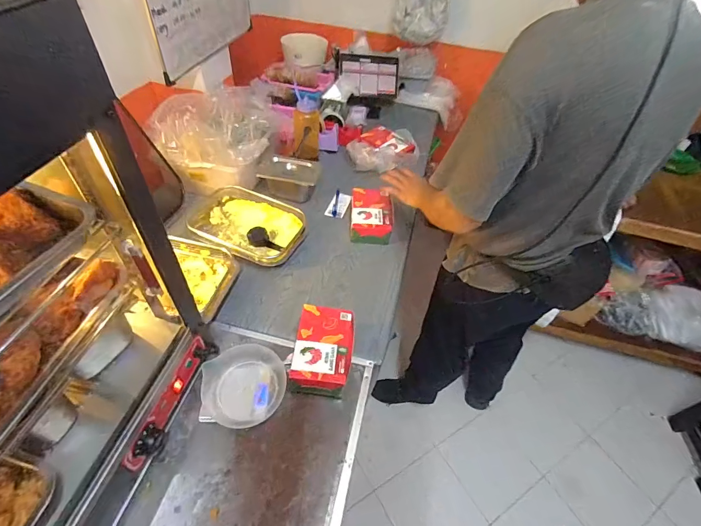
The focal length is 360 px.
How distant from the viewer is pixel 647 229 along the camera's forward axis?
4.153ft

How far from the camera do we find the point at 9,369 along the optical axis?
439mm

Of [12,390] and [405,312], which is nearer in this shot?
[12,390]

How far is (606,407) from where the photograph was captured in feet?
5.15

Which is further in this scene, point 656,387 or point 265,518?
point 656,387

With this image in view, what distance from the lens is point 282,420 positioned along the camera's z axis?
702 mm

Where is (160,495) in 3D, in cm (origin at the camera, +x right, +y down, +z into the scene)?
(-32.6, 39.9, 61.7)

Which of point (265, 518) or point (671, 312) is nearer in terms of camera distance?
point (265, 518)

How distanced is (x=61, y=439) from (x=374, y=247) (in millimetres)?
763

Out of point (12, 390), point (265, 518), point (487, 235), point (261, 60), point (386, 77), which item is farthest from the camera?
point (261, 60)

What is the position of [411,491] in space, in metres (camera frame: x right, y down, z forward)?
(0.215, 0.810, 1.275)

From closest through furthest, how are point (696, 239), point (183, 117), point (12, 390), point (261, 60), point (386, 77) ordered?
point (12, 390)
point (183, 117)
point (696, 239)
point (386, 77)
point (261, 60)

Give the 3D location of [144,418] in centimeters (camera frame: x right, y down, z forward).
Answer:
(-33.7, 25.5, 58.8)

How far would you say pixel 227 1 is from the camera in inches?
48.05

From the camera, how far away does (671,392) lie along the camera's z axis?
155.6 centimetres

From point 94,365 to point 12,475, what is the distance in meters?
0.16

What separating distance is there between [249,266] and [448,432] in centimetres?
110.2

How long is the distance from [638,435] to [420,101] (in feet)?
5.64

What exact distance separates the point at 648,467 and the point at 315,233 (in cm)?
167.8

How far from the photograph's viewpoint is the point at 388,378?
1.56m

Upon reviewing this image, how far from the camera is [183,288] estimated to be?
0.61 meters

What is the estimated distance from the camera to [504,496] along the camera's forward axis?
54.39 inches

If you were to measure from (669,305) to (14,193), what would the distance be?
7.197 feet
